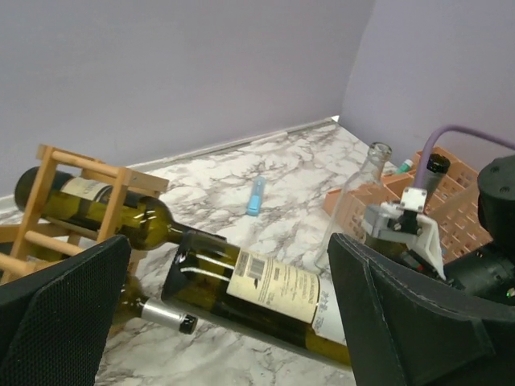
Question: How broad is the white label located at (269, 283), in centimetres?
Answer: 4.3 centimetres wide.

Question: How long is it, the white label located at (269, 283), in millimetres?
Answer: Looks like 77 millimetres.

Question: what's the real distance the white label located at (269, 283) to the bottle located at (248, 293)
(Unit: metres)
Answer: Just about 0.020 metres.

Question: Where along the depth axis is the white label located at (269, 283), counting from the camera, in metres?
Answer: It's roughly 0.300 metres from the lens.

